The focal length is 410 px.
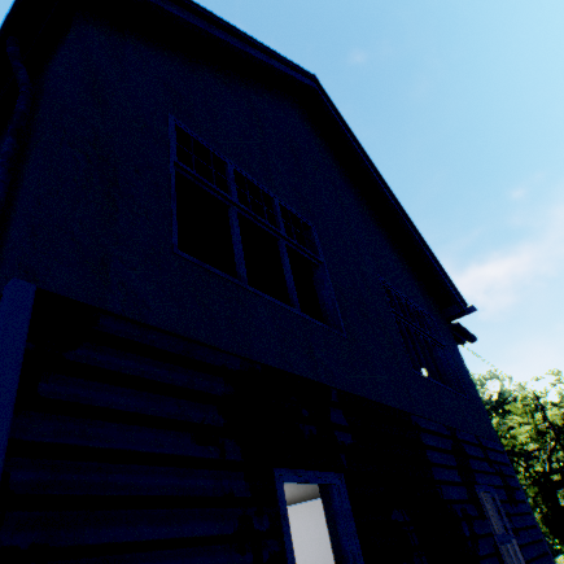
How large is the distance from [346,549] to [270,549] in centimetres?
114

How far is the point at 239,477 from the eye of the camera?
291cm

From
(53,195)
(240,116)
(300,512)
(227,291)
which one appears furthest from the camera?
(300,512)

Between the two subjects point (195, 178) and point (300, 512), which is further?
point (300, 512)

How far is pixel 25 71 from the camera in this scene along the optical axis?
4033 millimetres

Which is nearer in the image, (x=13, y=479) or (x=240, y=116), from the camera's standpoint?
(x=13, y=479)

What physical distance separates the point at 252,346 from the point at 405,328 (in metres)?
8.87

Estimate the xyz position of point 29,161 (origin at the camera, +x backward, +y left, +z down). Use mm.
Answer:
(-3190, 1995, -947)

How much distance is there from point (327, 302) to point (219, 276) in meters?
2.30

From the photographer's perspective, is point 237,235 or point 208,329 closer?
point 208,329

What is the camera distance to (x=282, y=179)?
663cm

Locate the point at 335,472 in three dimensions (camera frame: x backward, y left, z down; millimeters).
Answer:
(-3875, -494, 1799)

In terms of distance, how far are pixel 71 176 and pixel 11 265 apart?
0.90 meters

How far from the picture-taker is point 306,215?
6.71 metres

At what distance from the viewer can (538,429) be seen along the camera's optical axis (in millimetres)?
37808

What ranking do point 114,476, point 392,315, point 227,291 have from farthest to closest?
1. point 392,315
2. point 227,291
3. point 114,476

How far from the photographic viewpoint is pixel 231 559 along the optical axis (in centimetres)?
253

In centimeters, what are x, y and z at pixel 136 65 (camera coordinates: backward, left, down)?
(-472, 166, -245)

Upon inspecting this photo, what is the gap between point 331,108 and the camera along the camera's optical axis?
1008 cm

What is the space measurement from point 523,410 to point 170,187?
131 ft

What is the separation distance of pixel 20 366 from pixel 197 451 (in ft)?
4.12

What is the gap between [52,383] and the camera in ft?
7.18

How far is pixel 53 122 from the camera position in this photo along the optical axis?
320 centimetres
